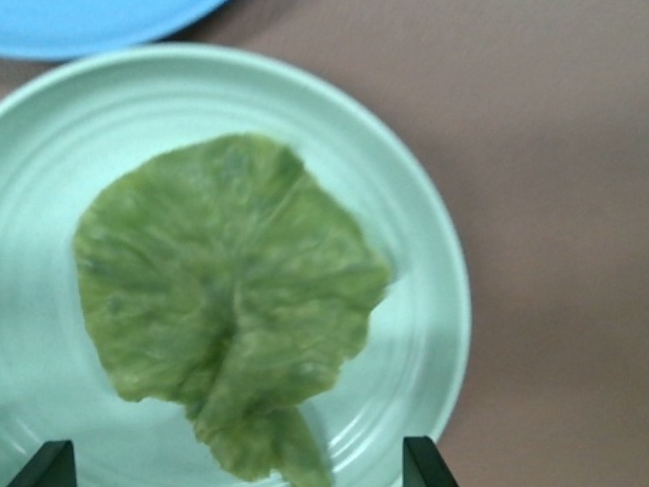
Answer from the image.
depth of the point at (71, 423)
21.3 cm
I'd like the distance from the camera to the point at (454, 0).
19.5 cm
Estimate depth: the point at (411, 453).
14.0 cm
How far is the point at (89, 328) from me, looking through this camera?
19.5 cm
Now determine: the point at (625, 371) or the point at (122, 313), which is farther from the camera?
the point at (625, 371)
